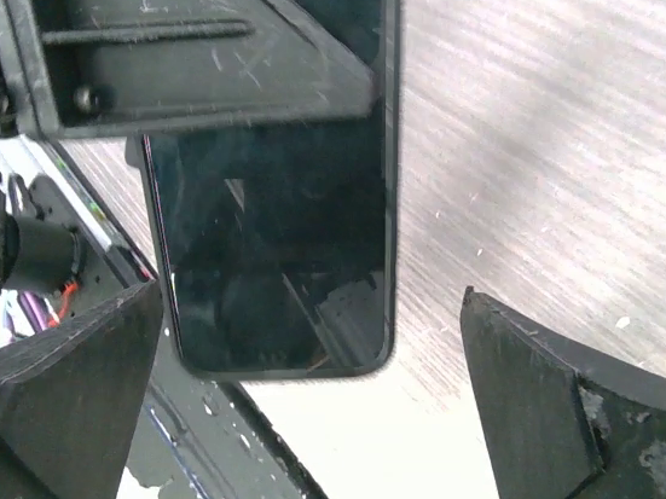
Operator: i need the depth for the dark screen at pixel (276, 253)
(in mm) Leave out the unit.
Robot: 162
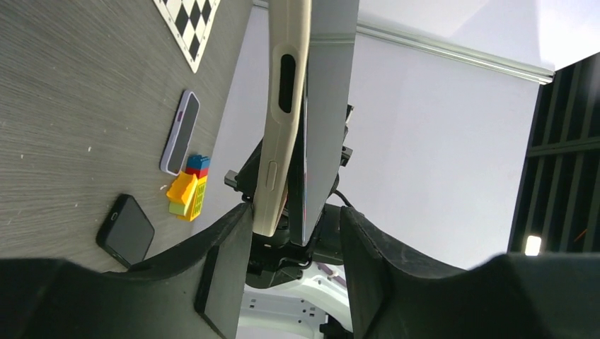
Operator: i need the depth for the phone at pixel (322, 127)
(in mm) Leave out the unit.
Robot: 132
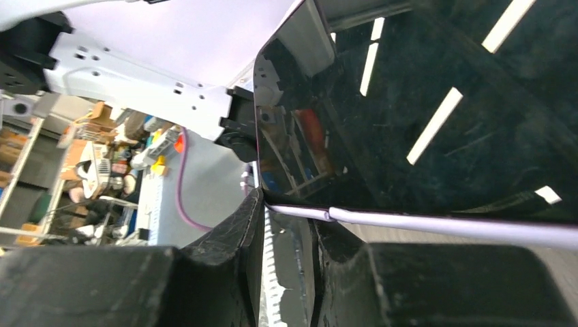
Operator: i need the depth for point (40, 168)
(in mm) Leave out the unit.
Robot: 3273
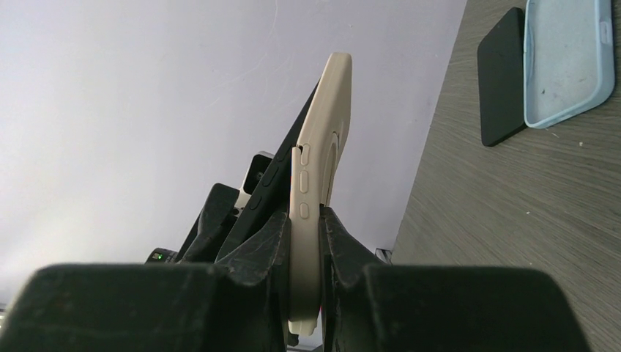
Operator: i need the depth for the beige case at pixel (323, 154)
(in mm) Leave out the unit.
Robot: 146
